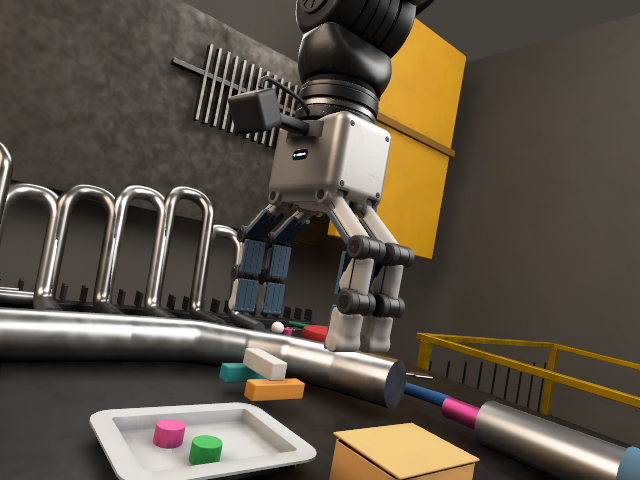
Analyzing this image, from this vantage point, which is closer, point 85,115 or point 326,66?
point 326,66

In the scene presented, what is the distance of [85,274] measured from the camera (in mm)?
2550

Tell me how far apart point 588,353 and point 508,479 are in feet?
5.956

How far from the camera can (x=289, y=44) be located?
3.280 metres

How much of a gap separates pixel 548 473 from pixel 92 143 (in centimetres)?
234.6

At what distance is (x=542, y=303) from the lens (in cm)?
290.8

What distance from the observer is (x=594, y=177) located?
2.798 metres

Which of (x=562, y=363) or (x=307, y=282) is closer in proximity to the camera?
(x=562, y=363)

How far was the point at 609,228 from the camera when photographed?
105.56 inches

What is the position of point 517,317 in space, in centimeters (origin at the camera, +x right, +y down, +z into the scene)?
(134.9, 52.9, 302.0)

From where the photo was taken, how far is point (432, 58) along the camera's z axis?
3078mm

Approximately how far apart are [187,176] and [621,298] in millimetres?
2625

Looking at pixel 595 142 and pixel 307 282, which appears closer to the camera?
pixel 595 142

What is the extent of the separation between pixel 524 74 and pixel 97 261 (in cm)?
322.0

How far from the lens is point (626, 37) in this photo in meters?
2.798

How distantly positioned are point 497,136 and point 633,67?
91.4 centimetres

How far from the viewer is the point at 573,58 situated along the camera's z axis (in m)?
3.037

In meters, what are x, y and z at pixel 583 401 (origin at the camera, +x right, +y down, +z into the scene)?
(1.565, 0.959, 2.626)

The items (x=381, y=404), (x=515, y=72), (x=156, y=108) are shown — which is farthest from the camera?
(x=515, y=72)

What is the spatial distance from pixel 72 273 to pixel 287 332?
1.462 meters

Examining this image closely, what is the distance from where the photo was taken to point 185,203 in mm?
2591

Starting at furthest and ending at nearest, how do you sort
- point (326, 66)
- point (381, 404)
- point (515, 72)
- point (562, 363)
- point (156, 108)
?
1. point (515, 72)
2. point (562, 363)
3. point (156, 108)
4. point (381, 404)
5. point (326, 66)

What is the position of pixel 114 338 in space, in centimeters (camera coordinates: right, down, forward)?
(-46.7, 22.4, 100.5)
